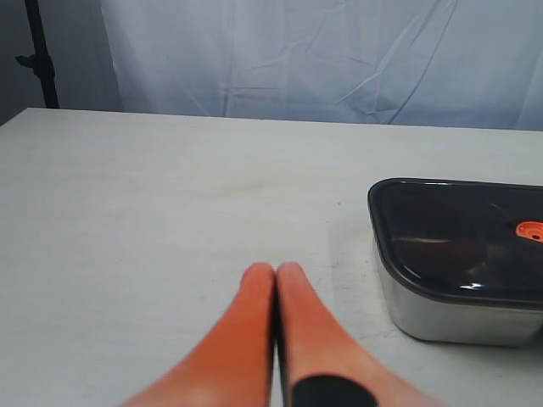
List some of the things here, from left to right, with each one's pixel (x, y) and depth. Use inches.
- black metal stand: [41, 63], 27.5 in
- translucent plastic sheet: [442, 63], 25.8 in

